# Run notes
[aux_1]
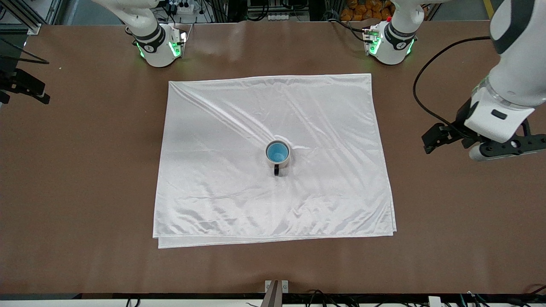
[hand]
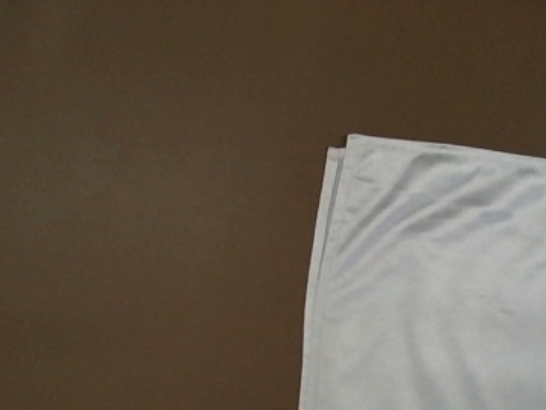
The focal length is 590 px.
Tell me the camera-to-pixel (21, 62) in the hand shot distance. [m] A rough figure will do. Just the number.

0.63

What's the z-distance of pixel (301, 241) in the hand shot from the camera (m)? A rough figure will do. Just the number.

0.58

